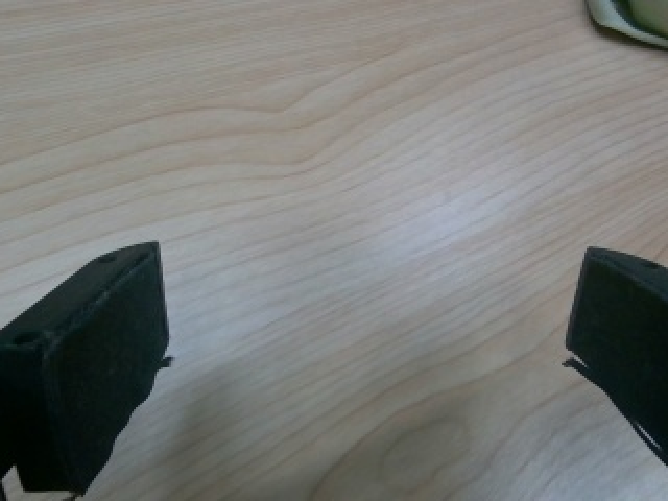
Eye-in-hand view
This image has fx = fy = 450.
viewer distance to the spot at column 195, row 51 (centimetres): 18
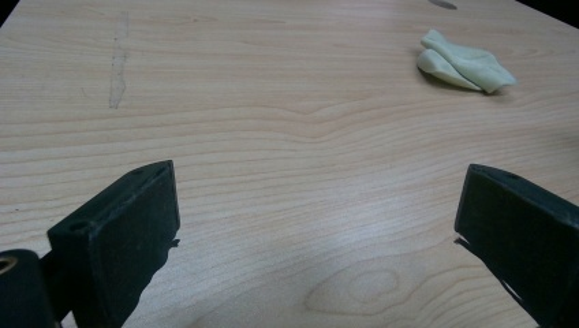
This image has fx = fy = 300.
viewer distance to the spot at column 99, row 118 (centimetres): 17
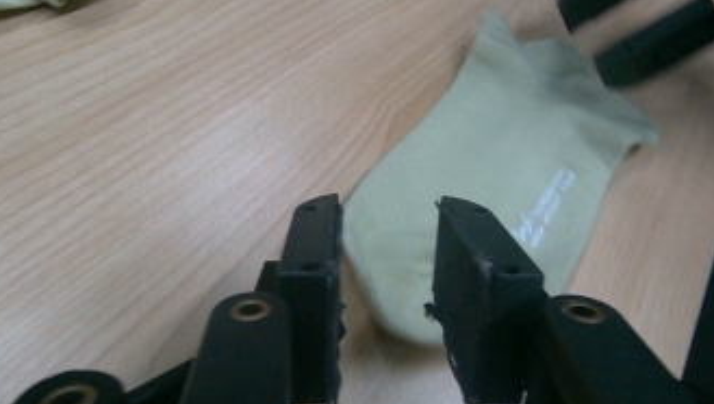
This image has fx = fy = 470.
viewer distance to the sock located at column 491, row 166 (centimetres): 19
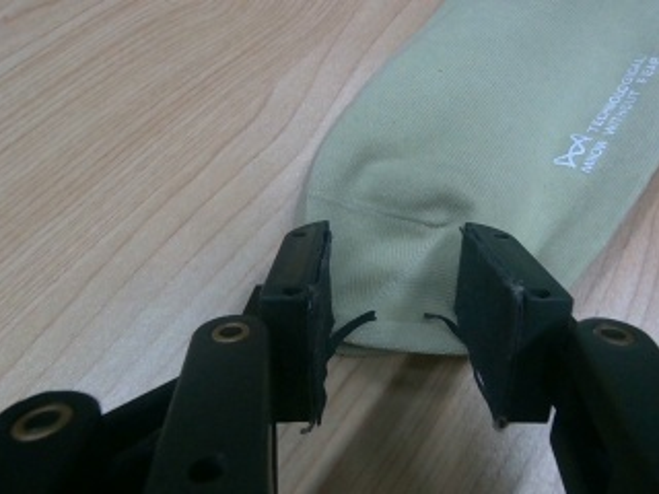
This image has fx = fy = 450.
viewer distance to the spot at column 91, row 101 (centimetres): 15
